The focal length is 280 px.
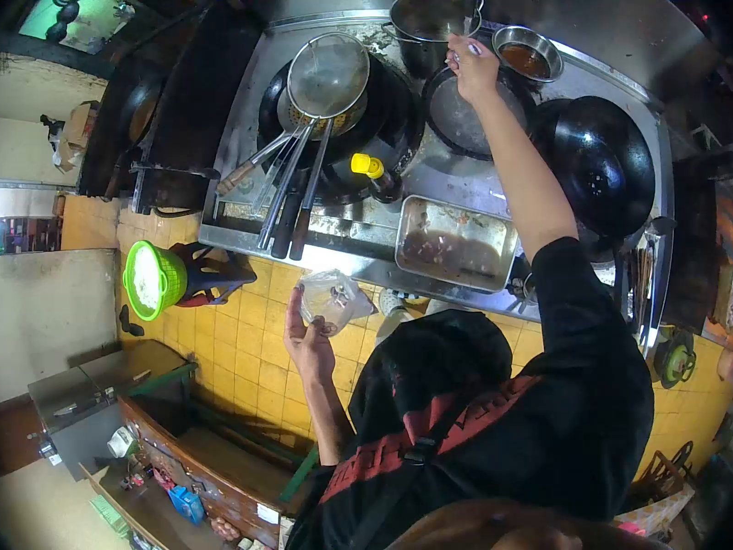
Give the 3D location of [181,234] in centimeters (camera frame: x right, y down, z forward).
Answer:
(-127.4, -28.1, 163.3)

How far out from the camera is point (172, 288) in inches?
39.76

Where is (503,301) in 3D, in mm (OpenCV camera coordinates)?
(326, 61, 617)

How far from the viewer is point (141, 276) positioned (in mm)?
1031

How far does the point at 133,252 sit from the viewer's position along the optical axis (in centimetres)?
97.7

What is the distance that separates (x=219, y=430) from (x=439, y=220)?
199.6 cm

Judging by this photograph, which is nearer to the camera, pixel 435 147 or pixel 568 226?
pixel 568 226

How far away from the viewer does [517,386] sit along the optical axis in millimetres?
236

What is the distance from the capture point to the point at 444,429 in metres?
0.243

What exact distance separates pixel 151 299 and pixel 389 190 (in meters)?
1.230

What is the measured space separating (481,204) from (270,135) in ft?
1.863

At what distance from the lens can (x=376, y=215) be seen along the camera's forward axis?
708 millimetres

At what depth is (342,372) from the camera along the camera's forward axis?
1501mm

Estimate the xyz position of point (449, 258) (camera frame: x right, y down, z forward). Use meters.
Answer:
(0.204, -0.042, 0.681)

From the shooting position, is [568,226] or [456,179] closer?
[568,226]

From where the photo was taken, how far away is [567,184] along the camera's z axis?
1.694ft

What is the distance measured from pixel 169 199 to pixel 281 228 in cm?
39.3

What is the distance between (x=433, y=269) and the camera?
0.664m

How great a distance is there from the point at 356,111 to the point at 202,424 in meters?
2.144

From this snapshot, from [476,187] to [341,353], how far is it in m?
1.132
